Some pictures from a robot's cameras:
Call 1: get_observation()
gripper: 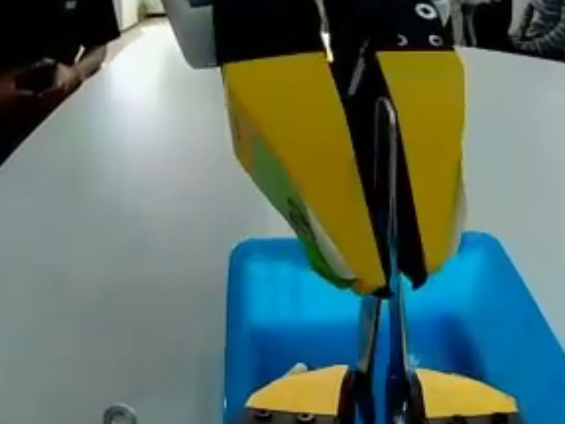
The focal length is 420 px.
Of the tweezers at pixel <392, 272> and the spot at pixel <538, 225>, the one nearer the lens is the tweezers at pixel <392, 272>.
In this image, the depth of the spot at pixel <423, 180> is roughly seventy-six millimetres.
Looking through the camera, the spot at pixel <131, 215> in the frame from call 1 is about two hundred seventy-seven millimetres away.
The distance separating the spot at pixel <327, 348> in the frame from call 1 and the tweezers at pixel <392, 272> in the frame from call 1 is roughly one hundred twenty-seven millimetres.
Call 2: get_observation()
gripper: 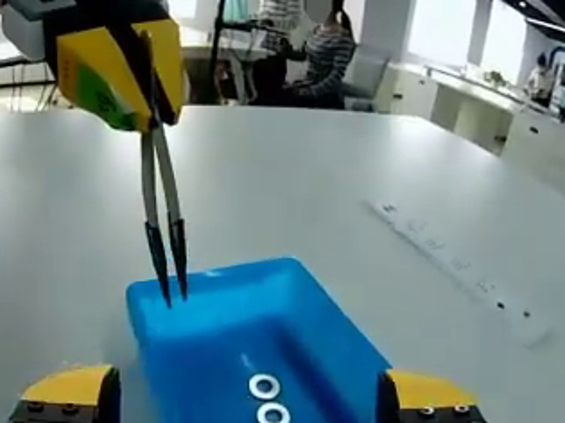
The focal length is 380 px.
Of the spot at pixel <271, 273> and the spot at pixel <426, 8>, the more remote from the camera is the spot at pixel <426, 8>.
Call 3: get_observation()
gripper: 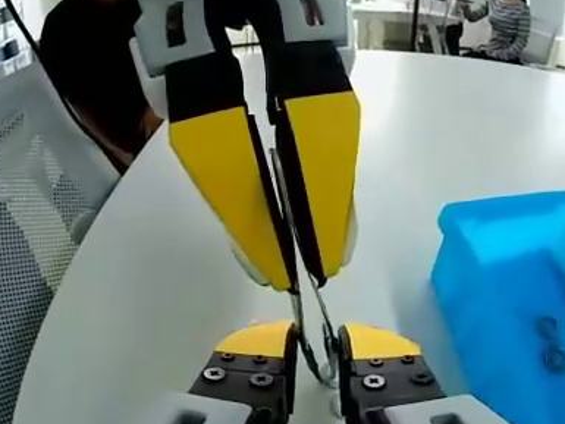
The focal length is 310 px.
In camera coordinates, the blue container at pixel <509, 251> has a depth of one hundred sixty-three millimetres.
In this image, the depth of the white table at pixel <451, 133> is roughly three hundred nine millimetres.
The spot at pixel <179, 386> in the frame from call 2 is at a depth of two hundred twelve millimetres.
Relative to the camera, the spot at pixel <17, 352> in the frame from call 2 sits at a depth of one hundred ninety-eight millimetres.
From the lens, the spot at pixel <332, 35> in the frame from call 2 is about one thousand nine hundred thirty-nine millimetres away.
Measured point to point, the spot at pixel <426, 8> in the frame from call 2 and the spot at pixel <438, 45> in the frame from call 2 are five hundred sixty-four millimetres apart.
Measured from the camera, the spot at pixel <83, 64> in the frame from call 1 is eight hundred eighty-three millimetres away.
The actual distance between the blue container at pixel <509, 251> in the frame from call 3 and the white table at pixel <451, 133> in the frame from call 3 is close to one hundred ninety-two millimetres.
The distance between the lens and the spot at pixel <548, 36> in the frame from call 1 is one thousand five hundred forty-four millimetres.
